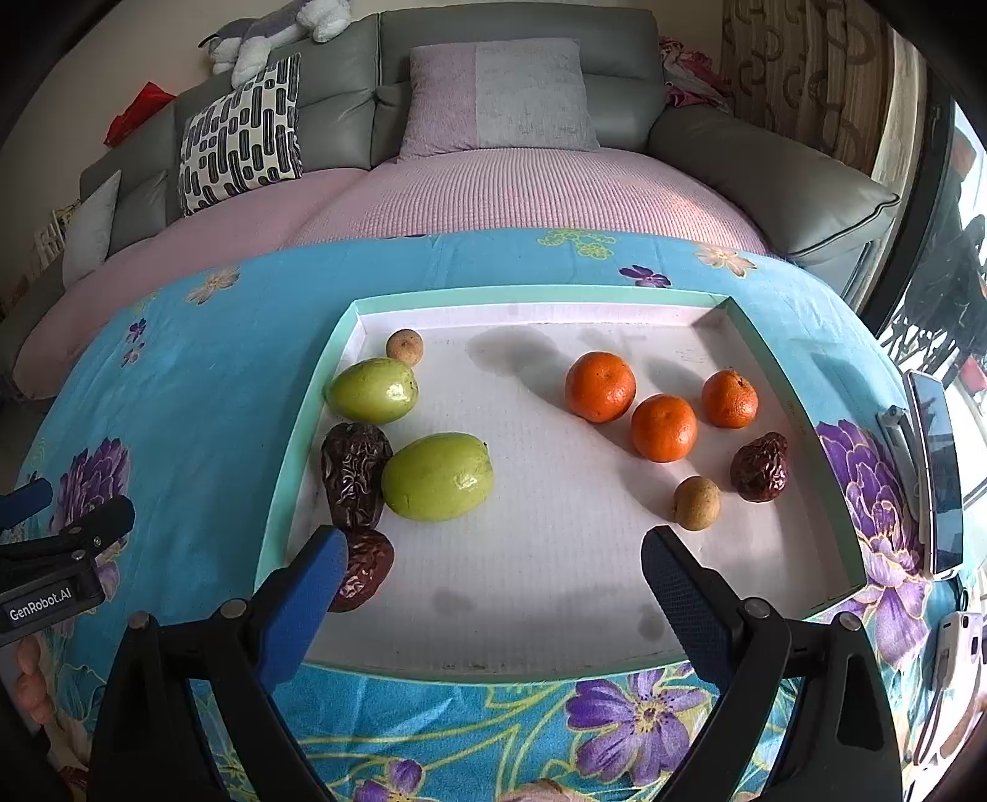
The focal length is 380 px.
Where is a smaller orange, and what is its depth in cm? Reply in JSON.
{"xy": [728, 393], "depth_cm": 18.7}
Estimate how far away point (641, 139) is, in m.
0.69
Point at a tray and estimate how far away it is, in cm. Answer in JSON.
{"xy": [525, 588], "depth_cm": 15.9}
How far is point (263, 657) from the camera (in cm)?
5.5
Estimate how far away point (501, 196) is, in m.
0.44
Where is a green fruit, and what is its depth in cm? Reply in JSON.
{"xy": [437, 477], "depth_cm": 15.4}
